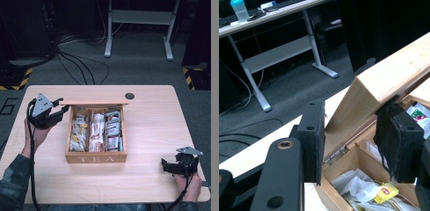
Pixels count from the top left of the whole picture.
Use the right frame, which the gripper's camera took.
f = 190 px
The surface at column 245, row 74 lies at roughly 6 ft from the camera.
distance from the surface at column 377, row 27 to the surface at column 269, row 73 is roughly 4 ft
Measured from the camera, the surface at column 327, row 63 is 8 ft away.
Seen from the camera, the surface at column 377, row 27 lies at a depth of 5 ft.
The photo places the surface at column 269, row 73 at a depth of 7 ft.
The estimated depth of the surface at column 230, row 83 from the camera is 6 ft.
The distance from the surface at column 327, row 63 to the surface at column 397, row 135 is 7 ft.
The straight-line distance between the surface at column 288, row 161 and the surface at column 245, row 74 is 6 ft.
